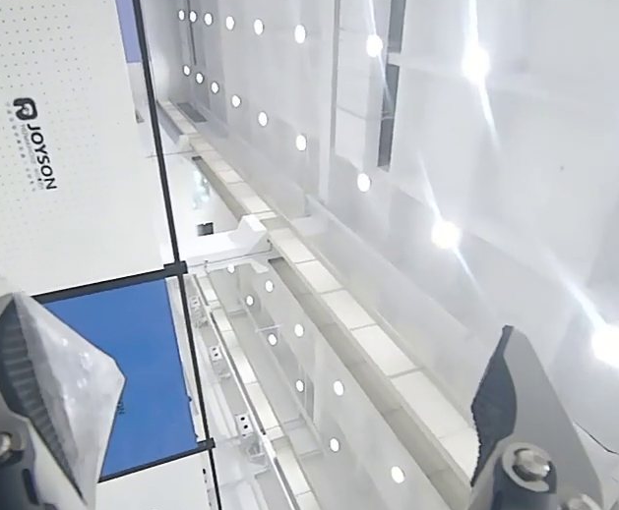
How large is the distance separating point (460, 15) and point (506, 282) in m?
3.97

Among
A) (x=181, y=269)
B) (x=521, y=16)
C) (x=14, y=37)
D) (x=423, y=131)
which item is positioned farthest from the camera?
(x=423, y=131)

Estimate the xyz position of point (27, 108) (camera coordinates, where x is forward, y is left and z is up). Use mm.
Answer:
(1976, 1213, 638)

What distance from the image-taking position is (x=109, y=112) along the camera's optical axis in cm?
212.0

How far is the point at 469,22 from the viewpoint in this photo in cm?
716.8

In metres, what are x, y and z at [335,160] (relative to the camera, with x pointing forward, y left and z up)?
(10.431, -0.545, 2.003)

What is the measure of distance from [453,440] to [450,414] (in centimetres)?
55.6

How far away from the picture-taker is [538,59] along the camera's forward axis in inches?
250.28

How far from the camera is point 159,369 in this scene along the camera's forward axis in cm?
282.0

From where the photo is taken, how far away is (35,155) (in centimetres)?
206.4

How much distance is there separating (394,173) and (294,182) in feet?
11.23

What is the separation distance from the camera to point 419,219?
871.9 cm

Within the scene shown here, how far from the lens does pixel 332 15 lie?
9712mm

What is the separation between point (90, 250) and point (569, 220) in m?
6.02

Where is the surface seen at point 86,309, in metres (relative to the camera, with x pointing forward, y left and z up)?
(2.460, 1.218, -0.289)

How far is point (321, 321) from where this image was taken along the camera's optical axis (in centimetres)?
1043.8

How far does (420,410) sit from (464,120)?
473.8 cm

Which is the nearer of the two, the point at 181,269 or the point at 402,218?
the point at 181,269

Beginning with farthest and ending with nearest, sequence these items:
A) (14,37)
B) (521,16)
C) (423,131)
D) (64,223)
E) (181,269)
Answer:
1. (423,131)
2. (521,16)
3. (181,269)
4. (64,223)
5. (14,37)

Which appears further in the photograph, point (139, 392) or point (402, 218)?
point (402, 218)

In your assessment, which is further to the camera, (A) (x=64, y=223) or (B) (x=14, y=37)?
(A) (x=64, y=223)

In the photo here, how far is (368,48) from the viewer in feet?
30.12

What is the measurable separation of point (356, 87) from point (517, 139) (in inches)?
149.52
